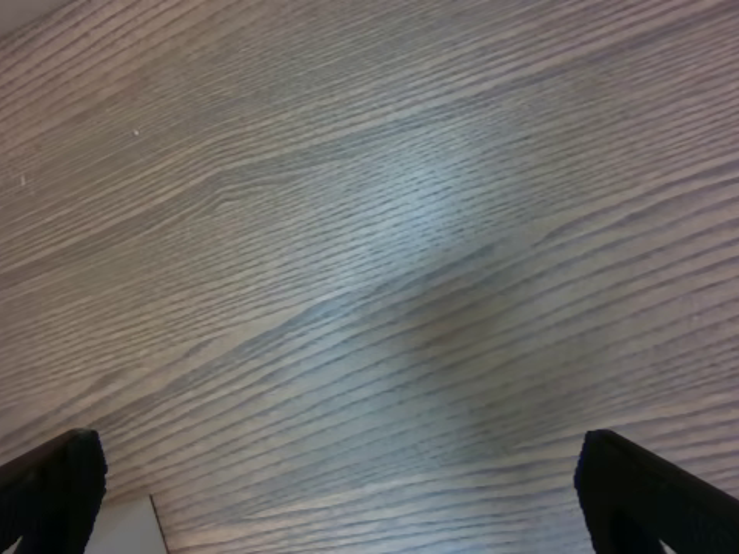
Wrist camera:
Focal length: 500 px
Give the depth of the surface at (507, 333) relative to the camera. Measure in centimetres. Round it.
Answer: Approx. 30 cm
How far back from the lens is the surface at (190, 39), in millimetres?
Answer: Approx. 319 mm
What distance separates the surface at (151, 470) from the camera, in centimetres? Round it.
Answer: Approx. 33 cm
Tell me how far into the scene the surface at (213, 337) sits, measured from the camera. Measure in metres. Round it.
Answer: Approx. 0.32 m
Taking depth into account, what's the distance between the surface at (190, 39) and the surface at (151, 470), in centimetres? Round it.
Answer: Approx. 29 cm
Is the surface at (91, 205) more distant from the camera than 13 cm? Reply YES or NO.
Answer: YES
